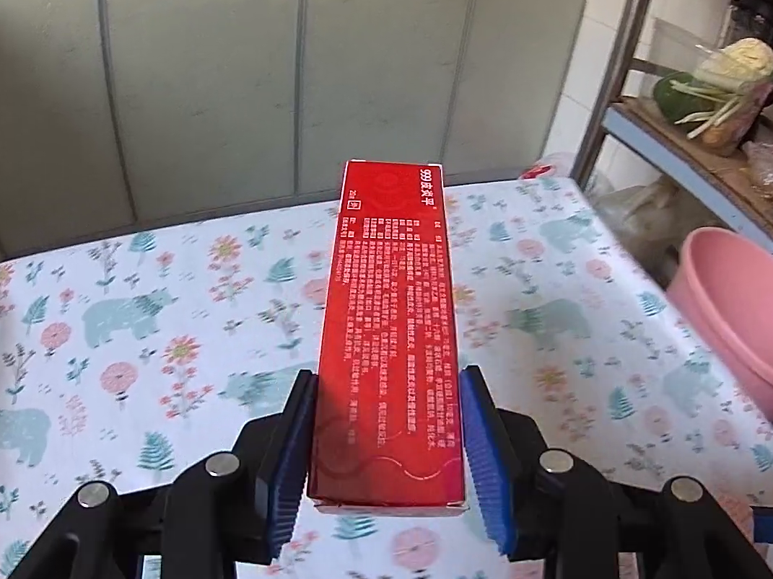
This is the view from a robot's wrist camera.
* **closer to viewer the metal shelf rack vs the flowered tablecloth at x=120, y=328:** flowered tablecloth
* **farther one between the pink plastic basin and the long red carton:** pink plastic basin
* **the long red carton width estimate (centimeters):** 4.0
